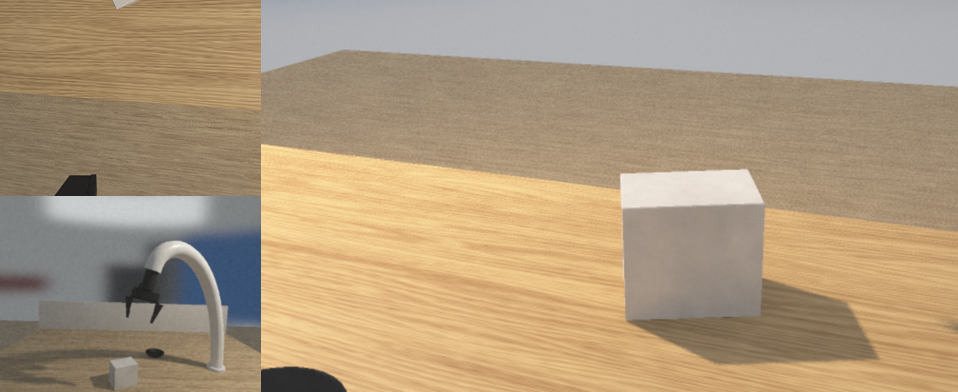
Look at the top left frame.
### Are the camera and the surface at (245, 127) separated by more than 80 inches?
no

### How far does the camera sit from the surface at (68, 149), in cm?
163.0

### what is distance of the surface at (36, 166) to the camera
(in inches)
68.1

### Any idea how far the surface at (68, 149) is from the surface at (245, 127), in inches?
39.0

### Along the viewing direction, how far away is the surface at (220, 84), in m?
0.406

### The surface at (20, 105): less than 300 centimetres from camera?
yes

